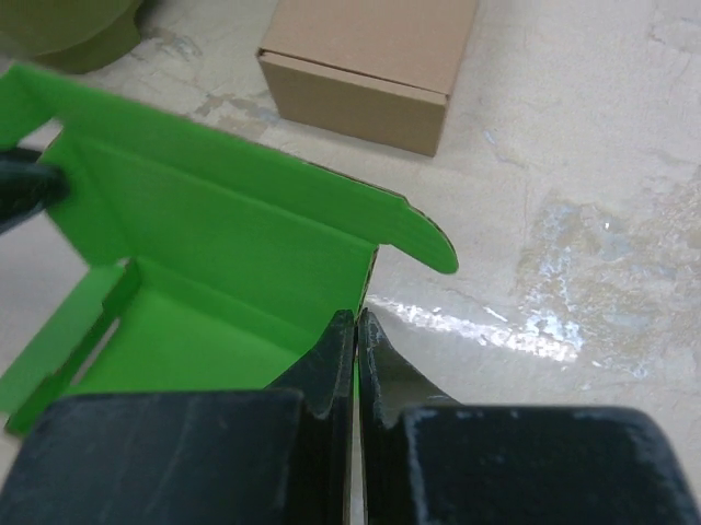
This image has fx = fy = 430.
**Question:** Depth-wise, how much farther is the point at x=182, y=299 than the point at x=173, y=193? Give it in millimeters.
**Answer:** 59 mm.

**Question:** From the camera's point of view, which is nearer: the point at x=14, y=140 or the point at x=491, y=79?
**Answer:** The point at x=14, y=140.

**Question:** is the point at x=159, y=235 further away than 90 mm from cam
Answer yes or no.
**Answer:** Yes.

